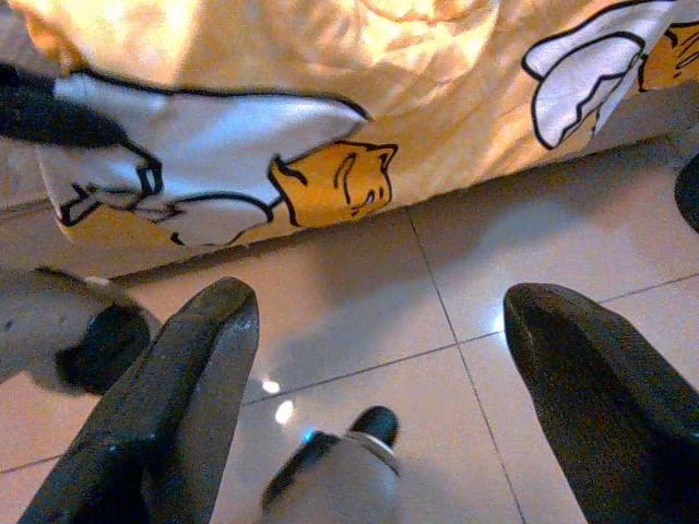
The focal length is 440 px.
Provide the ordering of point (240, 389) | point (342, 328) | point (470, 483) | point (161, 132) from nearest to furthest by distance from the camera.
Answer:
point (240, 389), point (161, 132), point (470, 483), point (342, 328)

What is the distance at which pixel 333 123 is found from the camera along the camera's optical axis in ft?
1.218

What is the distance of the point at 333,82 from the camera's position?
1.145 feet

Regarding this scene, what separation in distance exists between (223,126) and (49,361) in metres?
0.231

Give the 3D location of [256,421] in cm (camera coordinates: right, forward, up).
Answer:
(-13.8, 67.5, -24.8)

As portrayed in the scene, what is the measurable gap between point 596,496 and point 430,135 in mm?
432

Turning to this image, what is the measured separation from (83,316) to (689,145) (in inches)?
41.36

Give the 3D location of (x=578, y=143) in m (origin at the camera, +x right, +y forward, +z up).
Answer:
(0.302, 0.576, 0.150)

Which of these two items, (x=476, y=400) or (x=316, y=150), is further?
(x=476, y=400)

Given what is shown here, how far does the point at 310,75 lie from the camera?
338 mm

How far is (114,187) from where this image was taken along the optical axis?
35.2cm

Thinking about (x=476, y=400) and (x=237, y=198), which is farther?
(x=476, y=400)

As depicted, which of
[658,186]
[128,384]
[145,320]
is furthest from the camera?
[658,186]

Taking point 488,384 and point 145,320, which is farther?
point 488,384

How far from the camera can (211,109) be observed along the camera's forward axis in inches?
12.60

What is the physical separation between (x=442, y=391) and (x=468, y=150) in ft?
1.234

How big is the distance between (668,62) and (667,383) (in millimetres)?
699

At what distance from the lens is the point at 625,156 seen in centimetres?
86.0

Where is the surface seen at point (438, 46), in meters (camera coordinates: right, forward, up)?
(0.076, 0.370, 0.178)

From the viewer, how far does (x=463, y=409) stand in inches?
26.60

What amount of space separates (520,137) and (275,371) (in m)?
0.485

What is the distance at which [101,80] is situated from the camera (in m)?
0.282

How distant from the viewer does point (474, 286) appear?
0.748 metres
